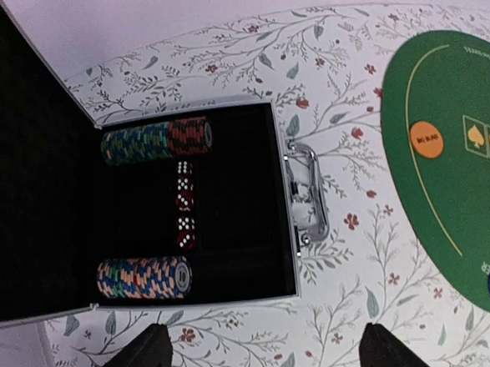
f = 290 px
What is the fingertip distance to the orange round button near (426, 137)? In millimeters, please.
=> approximately 324 mm
